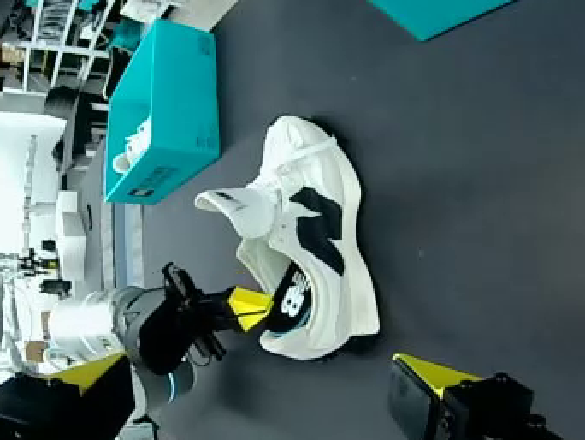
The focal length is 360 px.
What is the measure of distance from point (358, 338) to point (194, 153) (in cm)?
42.0

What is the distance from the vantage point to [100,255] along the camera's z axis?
1.531 m

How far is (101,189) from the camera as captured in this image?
1.557 m

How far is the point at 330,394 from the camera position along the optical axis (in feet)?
1.371

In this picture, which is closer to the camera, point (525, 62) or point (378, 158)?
point (525, 62)

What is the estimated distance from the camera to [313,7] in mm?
467

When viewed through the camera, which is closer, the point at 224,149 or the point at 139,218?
the point at 224,149

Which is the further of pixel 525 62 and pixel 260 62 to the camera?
pixel 260 62

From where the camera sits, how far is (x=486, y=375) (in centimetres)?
27.6

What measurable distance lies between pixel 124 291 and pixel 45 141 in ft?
16.070

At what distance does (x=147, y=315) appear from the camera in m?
0.359

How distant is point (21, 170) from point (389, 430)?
5.030 m

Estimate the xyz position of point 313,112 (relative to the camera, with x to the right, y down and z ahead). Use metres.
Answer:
(0.030, -0.144, 0.465)

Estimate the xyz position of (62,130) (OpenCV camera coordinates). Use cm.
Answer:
(-318.8, -128.0, 417.4)

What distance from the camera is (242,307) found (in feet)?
1.173

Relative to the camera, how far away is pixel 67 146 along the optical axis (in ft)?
11.091

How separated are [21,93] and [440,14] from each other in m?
5.532

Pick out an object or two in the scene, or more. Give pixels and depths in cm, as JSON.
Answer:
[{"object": "shoe", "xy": [313, 254], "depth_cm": 35.0}]
